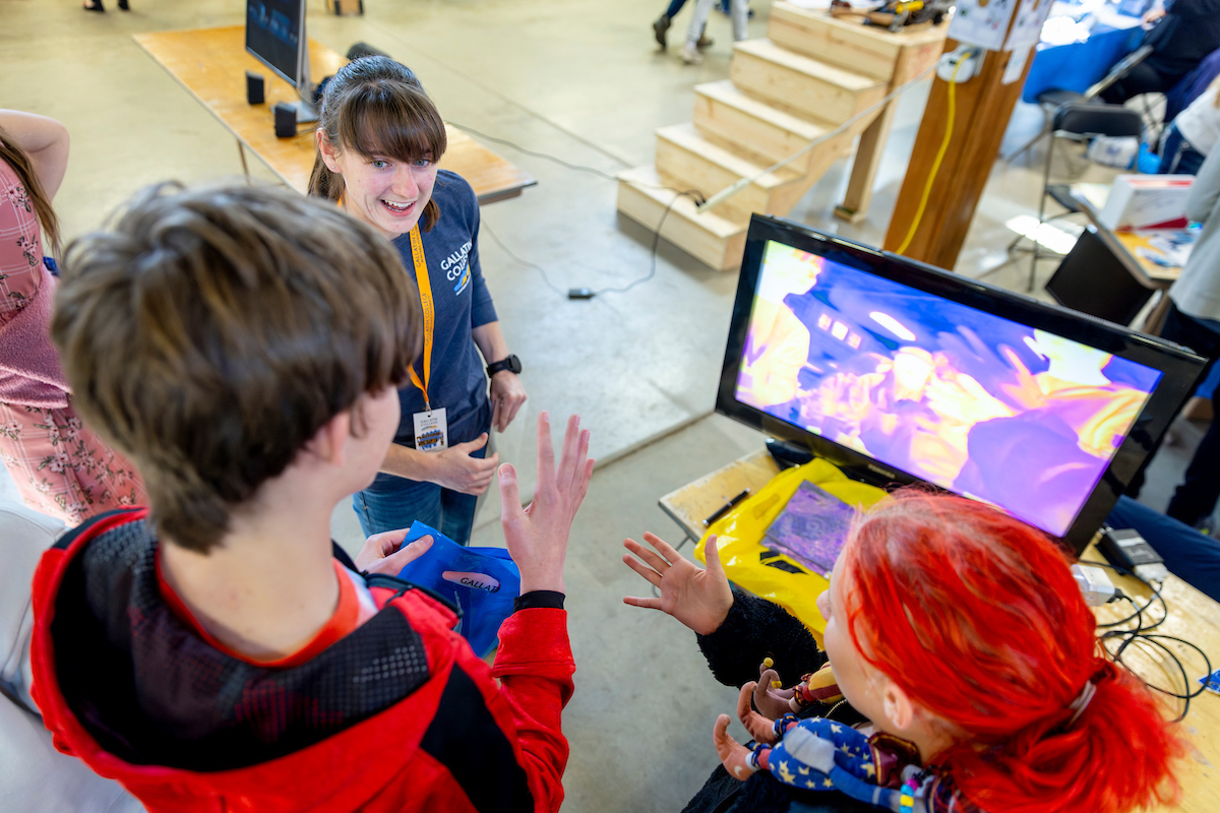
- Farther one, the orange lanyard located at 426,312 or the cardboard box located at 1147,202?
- The cardboard box, by depth.
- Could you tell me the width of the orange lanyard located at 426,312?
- Around 2.4 cm across.
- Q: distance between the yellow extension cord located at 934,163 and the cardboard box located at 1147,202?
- Looks like 87.9 cm.
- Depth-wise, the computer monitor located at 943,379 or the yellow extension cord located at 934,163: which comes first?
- The nearer one is the computer monitor.
